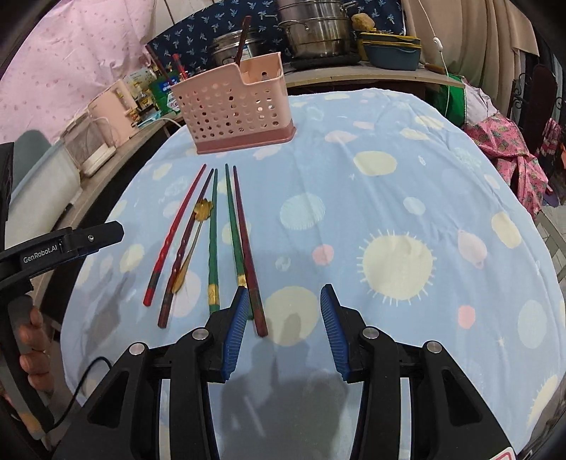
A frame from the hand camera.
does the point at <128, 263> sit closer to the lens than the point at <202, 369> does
No.

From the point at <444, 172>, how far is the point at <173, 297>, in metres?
0.331 m.

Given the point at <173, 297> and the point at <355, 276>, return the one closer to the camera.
The point at <355, 276>.

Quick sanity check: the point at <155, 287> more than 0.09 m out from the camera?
Yes.

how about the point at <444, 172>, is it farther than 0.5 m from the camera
No.

